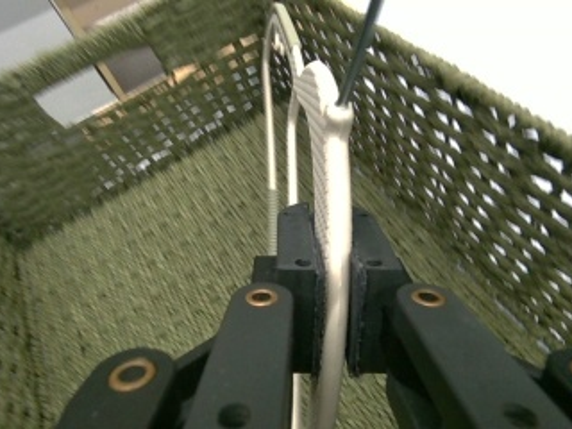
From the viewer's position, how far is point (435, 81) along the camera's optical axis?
167 mm

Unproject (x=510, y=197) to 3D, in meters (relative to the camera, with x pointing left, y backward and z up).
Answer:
(-0.095, -0.165, 0.007)

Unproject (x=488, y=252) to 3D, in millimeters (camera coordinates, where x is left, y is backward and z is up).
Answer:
(-105, -201, -20)

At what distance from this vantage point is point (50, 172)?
0.920 ft

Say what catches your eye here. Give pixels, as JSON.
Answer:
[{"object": "cream hanger", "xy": [336, 179]}]

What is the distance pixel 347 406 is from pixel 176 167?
8.66 inches

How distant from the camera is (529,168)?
0.485 feet

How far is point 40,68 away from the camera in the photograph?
235mm

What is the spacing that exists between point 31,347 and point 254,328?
0.26 meters

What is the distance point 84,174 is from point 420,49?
9.93 inches

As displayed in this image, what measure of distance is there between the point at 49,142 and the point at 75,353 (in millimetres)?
143

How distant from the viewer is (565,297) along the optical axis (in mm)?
170

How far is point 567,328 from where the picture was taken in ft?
0.59

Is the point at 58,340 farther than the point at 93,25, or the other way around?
the point at 93,25

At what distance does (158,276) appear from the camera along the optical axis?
0.869 ft

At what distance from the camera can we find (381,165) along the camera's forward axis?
254 mm

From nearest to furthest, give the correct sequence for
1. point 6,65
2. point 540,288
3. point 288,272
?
point 288,272, point 540,288, point 6,65

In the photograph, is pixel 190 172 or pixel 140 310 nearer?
pixel 140 310
